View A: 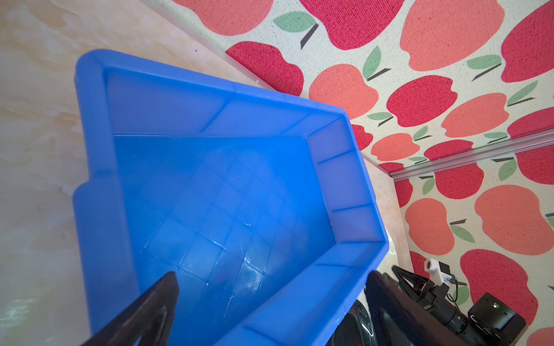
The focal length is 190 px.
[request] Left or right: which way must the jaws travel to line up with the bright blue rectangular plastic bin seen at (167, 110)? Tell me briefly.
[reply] Should be left.
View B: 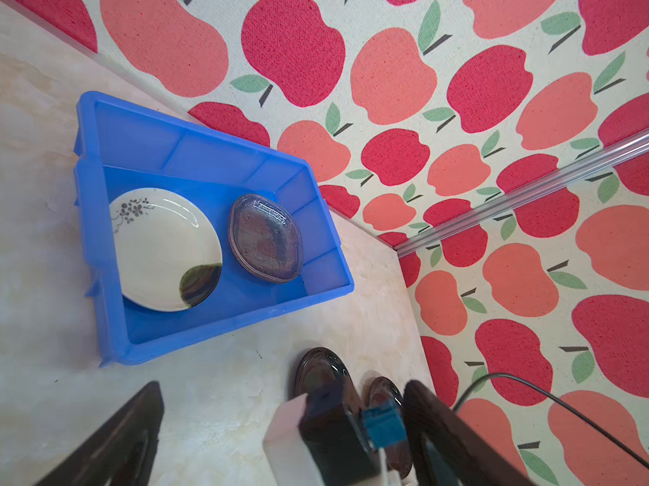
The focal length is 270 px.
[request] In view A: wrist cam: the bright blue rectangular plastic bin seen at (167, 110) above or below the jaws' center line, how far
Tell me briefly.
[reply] Roughly 5.3 cm up.
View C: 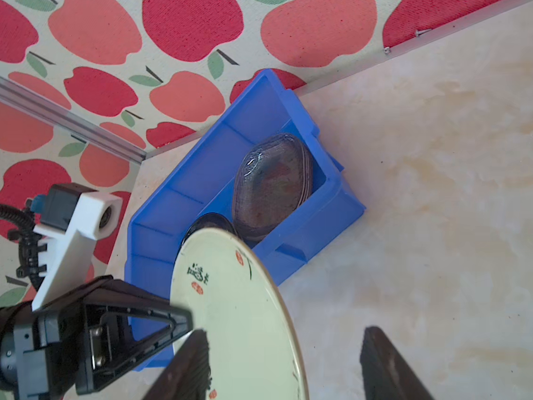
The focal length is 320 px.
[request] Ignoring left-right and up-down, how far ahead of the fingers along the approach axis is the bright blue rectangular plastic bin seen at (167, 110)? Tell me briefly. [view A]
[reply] Looks like 12.1 cm.
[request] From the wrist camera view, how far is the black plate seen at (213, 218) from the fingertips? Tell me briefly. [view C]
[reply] 41.6 cm in a straight line.
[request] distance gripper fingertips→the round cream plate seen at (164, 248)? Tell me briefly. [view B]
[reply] Around 29.6 cm to the round cream plate seen at (164, 248).
